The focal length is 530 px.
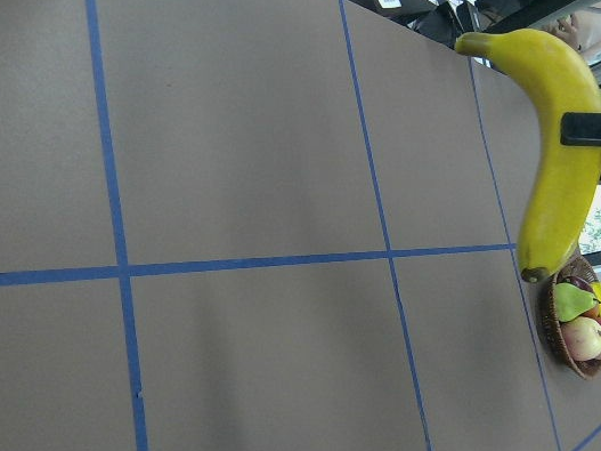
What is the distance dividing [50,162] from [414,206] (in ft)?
1.765

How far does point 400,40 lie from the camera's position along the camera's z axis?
91.2 cm

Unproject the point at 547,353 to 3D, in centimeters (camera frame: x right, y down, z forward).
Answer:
(47.7, 24.6, 102.6)

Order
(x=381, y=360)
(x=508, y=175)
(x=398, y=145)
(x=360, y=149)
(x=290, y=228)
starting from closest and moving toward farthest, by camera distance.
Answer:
(x=290, y=228)
(x=381, y=360)
(x=360, y=149)
(x=398, y=145)
(x=508, y=175)

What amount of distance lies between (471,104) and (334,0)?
1.324ft

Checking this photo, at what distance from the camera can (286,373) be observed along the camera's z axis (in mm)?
550

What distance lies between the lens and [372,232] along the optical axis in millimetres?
718

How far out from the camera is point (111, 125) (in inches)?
18.70

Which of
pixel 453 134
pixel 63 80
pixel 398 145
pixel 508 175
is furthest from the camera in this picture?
pixel 508 175

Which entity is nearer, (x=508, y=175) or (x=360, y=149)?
(x=360, y=149)

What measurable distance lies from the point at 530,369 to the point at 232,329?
2.215 ft

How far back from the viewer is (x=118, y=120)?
48.1cm

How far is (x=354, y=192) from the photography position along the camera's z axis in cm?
71.0

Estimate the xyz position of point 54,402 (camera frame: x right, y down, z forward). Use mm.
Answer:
(-181, 130, 385)

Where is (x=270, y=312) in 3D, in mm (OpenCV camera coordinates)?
(-31, 91, 554)

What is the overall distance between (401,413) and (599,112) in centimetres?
44.2

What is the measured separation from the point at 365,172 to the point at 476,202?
0.319 metres

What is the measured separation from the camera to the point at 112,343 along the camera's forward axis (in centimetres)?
42.7

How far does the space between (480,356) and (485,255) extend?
187mm

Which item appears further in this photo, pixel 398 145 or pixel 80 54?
pixel 398 145

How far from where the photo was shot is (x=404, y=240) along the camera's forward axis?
766mm

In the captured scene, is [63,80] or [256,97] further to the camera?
[256,97]

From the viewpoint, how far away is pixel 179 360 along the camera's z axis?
465 mm
